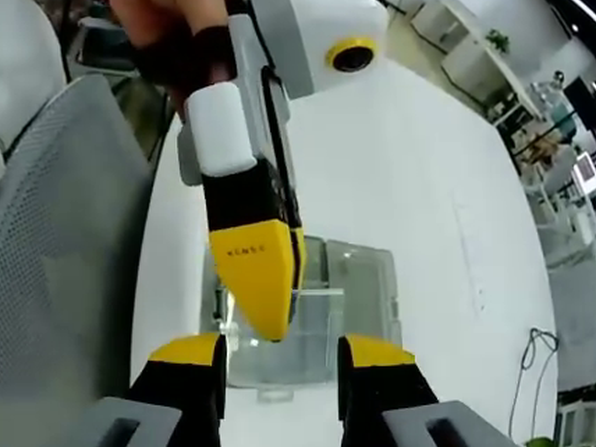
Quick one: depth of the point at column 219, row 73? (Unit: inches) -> 3.7 in, roughly.
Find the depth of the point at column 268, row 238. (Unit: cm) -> Close to 10.4 cm.
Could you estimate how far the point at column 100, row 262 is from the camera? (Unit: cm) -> Maybe 23.5 cm.
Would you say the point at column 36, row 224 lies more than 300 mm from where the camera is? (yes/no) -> No
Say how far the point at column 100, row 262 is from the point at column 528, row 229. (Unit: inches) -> Around 44.5 in, point to point.
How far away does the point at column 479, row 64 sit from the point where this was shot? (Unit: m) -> Its depth is about 2.835 m.
